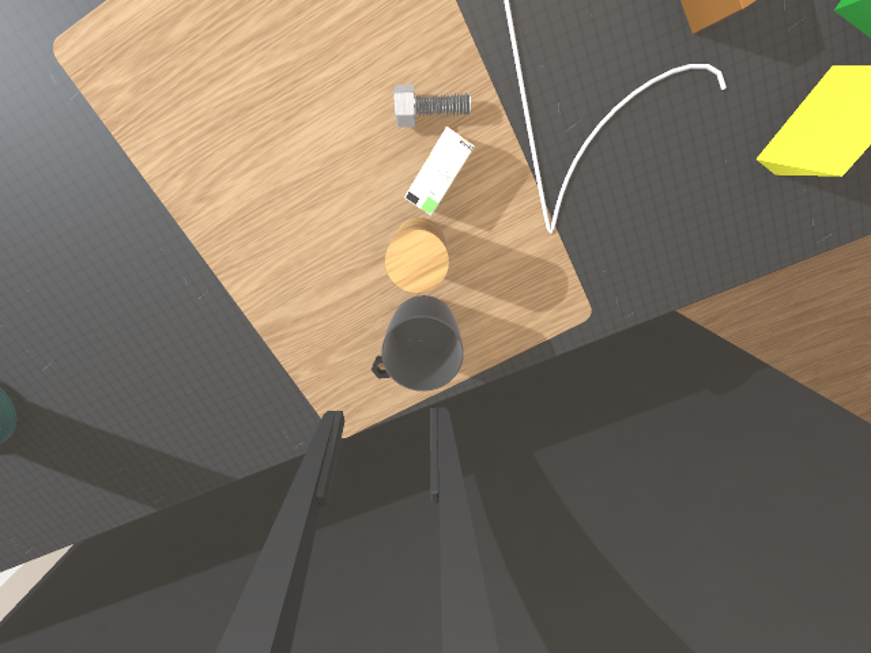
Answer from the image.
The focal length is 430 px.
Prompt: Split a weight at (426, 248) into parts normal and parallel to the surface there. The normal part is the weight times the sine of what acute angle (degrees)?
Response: 90

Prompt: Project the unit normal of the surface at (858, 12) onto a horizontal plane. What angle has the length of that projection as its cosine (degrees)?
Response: 0

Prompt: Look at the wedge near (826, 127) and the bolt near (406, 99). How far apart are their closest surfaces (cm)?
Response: 23.8

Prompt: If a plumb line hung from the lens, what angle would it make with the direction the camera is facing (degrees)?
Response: 20

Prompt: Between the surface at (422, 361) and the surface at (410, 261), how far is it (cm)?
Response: 12.3

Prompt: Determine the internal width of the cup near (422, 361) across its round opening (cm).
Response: 6.2

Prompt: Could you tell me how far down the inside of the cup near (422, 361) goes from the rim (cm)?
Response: 5.9

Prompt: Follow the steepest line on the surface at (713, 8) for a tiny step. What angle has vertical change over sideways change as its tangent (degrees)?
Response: 90

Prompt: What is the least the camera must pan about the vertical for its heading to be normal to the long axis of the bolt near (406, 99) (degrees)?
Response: 2

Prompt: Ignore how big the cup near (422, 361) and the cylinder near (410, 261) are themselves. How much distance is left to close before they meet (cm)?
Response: 2.2

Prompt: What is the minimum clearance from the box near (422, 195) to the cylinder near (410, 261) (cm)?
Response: 0.7

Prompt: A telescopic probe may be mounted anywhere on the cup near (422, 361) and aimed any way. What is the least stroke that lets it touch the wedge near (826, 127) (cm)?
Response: 27.8

